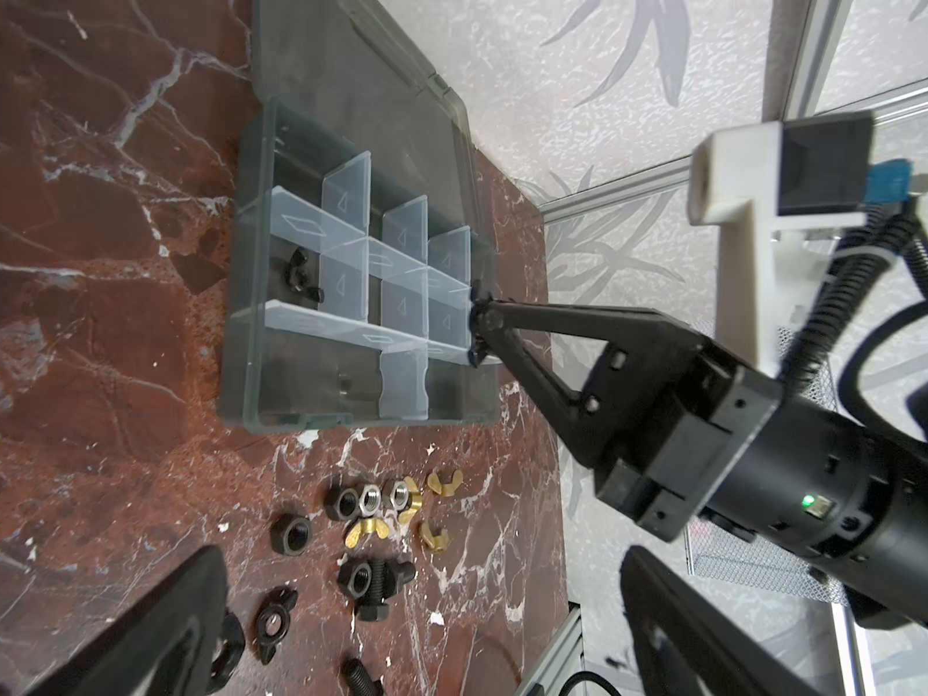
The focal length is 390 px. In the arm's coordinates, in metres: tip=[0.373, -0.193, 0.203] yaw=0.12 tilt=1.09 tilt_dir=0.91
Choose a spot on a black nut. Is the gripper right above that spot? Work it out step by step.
Black nut: pixel (292, 532)
Where the gripper would land: (127, 502)
Error right in the image ≈ 0.101 m
Error up in the image ≈ -0.030 m
Image right, in the arm's axes = (cos(yaw), sin(yaw)) = (cos(0.12), sin(0.12)) = (0.993, 0.120)
Image up, in the arm's axes = (-sin(yaw), cos(yaw)) = (-0.120, 0.993)
Move = error right · image right + error up · image up = 0.101 · (0.993, 0.120) + (-0.030) · (-0.120, 0.993) = (0.104, -0.018) m
Target = tip + move = (0.373, -0.193) + (0.104, -0.018) = (0.477, -0.211) m
Distance to move = √(0.104² + (-0.018)²) = 0.106 m
Lined up (within 0.02 m)? 0.106 ≥ 0.02, so no
